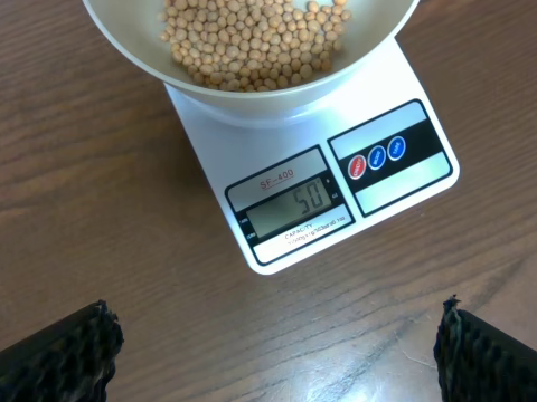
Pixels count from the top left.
Operator: What is the fingertip distance to the white bowl at (124, 17)?
Robot: 0.181 m.
Operator: What is the fingertip distance to the scale at (316, 169)?
Robot: 0.150 m.
